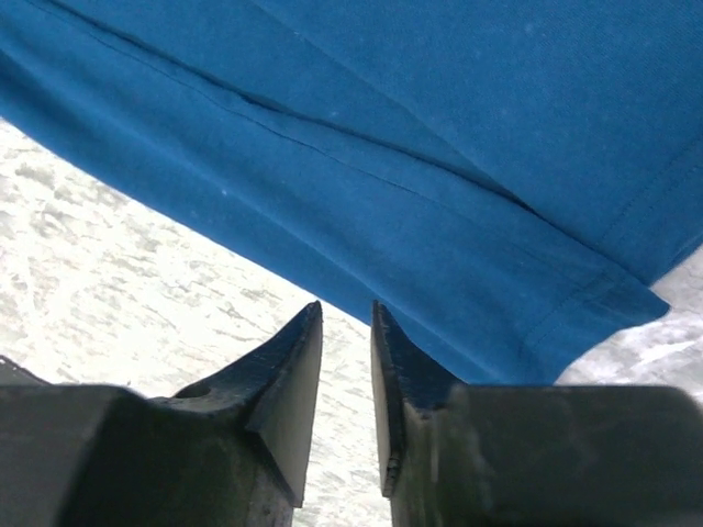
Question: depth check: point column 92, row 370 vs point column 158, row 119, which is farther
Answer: Point column 92, row 370.

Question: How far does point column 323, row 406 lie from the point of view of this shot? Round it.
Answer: 28 cm.

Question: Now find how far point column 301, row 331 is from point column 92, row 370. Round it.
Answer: 31 cm.

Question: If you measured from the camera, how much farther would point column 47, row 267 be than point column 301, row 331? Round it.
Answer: 18 cm.

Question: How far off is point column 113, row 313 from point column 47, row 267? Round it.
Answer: 5 cm.

